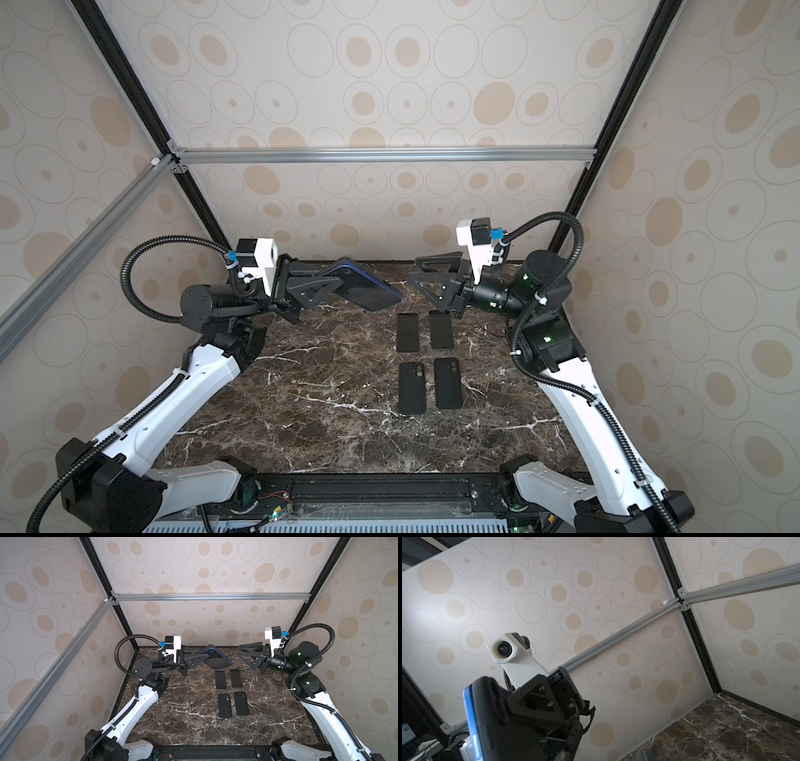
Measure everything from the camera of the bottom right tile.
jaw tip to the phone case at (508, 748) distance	8.9 centimetres.
